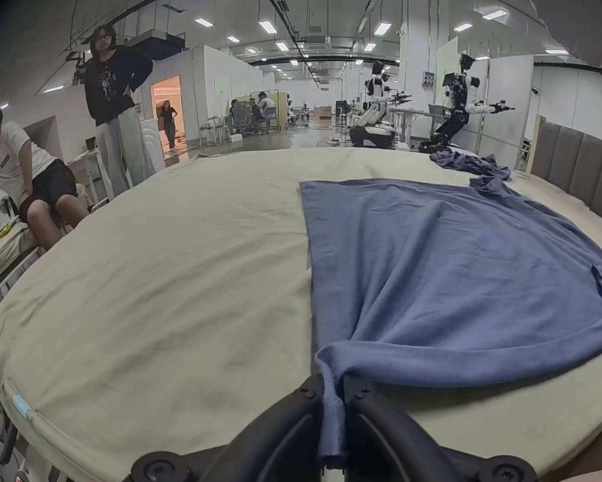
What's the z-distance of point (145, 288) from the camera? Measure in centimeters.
24.7 cm
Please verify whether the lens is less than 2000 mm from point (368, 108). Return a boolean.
false
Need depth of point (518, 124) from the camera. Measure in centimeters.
182.8 cm
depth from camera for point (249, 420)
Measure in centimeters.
12.0 cm
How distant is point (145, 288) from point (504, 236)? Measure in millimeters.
515 mm
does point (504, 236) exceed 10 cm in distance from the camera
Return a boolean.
true
